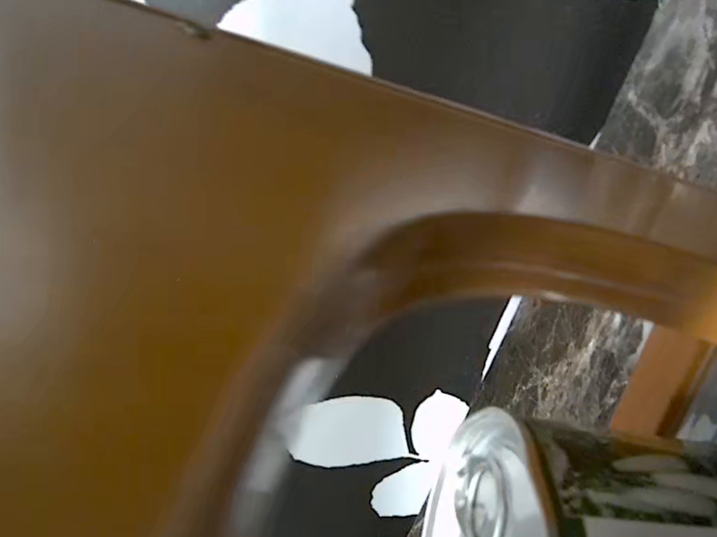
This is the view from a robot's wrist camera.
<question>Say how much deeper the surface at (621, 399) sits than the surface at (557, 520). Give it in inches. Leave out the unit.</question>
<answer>4.0</answer>
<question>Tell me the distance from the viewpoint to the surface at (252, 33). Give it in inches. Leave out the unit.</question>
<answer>11.9</answer>
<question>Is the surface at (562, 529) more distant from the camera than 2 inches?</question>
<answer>Yep</answer>
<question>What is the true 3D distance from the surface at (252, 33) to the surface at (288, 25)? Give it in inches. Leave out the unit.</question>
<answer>0.7</answer>
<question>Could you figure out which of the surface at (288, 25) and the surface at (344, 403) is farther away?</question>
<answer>surface at (344, 403)</answer>
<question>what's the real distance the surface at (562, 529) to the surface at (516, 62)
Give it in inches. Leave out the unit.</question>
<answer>9.4</answer>
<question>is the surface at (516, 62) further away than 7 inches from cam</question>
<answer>Yep</answer>
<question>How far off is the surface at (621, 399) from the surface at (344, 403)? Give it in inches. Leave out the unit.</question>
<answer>10.0</answer>
